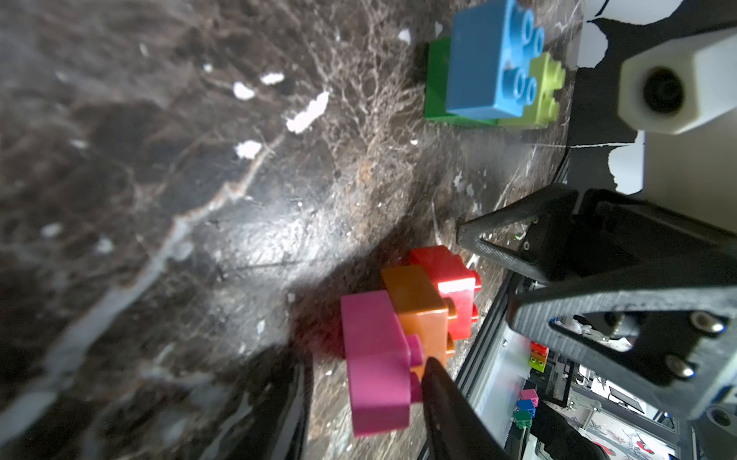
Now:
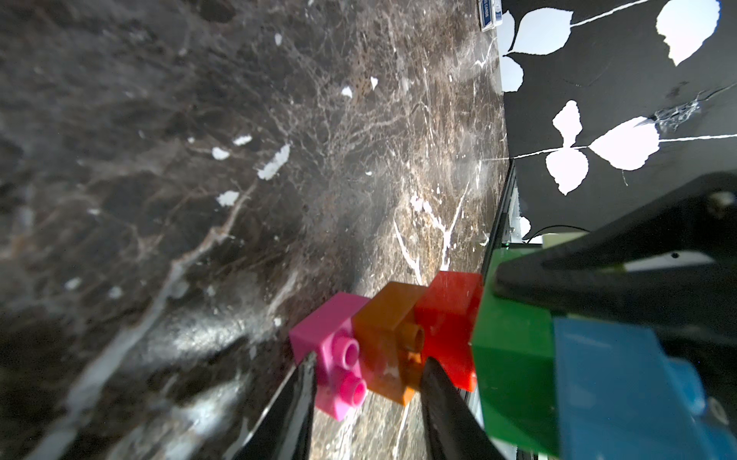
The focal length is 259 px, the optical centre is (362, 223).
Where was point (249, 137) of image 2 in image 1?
[281, 75]
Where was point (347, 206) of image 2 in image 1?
[384, 178]
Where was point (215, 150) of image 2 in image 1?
[238, 86]
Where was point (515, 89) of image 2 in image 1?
[592, 65]
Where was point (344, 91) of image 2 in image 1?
[402, 34]
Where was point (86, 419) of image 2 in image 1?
[68, 382]
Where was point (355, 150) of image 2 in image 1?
[403, 111]
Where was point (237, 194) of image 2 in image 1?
[260, 146]
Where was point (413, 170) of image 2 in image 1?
[462, 146]
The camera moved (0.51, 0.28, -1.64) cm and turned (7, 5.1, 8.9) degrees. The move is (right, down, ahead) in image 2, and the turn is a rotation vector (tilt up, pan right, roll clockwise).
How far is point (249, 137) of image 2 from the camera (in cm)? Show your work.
Match in image 1: (281, 75)
Lens distortion: small, but non-square pixels can throw off triangulation
Estimated depth ≈ 8.9 cm
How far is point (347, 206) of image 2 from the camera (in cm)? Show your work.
Match in image 1: (384, 178)
Lens distortion: small
Without the rotation = (384, 178) rotated by (-7, -5.1, -8.9) degrees = (356, 209)
Parallax in x = 356 - 347 = 9 px, too small to triangulate
Estimated depth ≈ 13.0 cm
